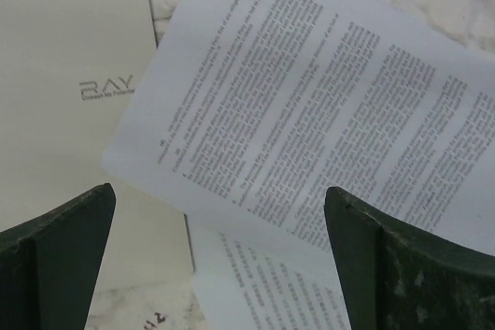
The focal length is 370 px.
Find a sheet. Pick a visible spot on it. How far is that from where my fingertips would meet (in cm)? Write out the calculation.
Where the fingertips would meet: pixel (217, 196), depth ≈ 14.9 cm
Sheet: pixel (289, 87), depth ≈ 27.3 cm
Forward = object depth - fingertip depth = 27.3 - 14.9 = 12.4 cm
Right of the fingertips ≈ 4.9 cm
Down from the fingertips ≈ -6.5 cm
Total distance = √(forward² + right² + down²) = √(12.4² + 4.9² + (-6.5)²) = 14.8 cm
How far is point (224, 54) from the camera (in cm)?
27.2
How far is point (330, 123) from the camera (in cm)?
27.5
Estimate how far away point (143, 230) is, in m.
0.283
